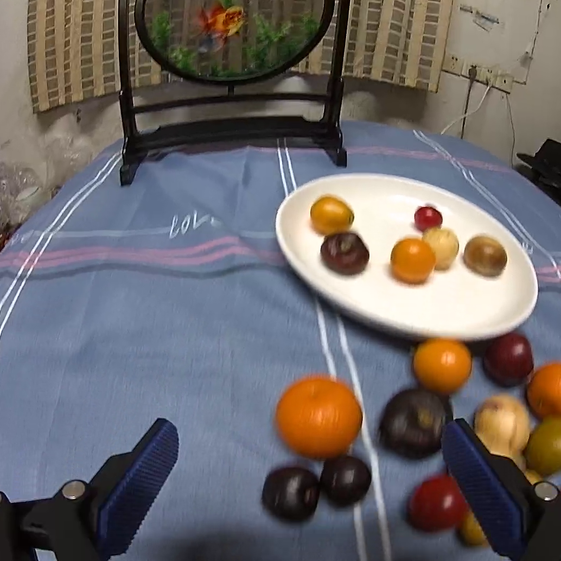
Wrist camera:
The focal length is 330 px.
Pushing the white plate at 460,304 to the glossy round orange at 319,414 moves it, in depth from the camera, closer
Compared with the blue cloth at 144,301, the glossy round orange at 319,414 sits to the right in the photo.
The yellow-green fruit at 554,441, as compared with the blue cloth at 144,301, is found further to the right in the image.
